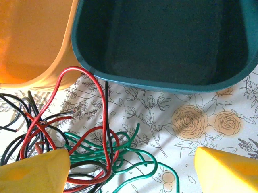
**Question:** Report fingertip-to-teal bin at (161, 40) range. (in centimeters) Answer in a sentence.
**Answer:** The teal bin at (161, 40) is located 15.6cm from the end effector's fingertips.

